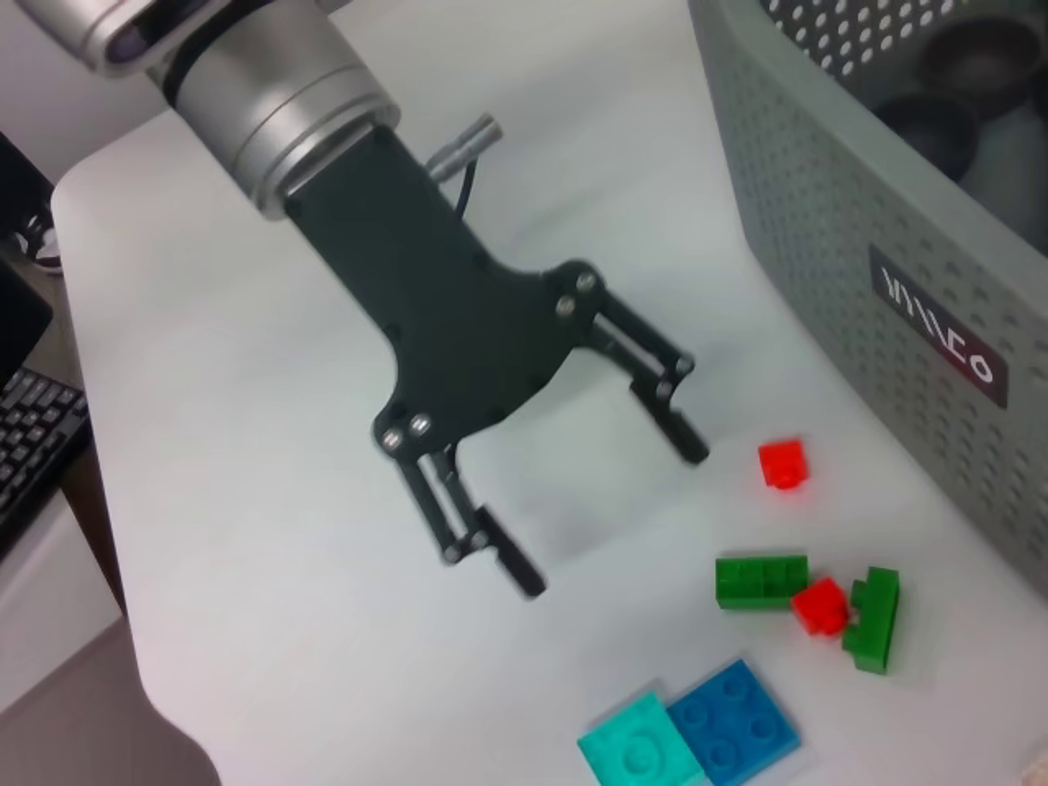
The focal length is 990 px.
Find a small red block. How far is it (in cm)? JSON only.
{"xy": [783, 464], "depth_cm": 36.0}
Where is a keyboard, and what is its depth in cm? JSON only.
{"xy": [33, 441], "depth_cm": 78.1}
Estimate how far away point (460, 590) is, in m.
0.39
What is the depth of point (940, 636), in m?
0.33
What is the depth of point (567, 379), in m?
0.43
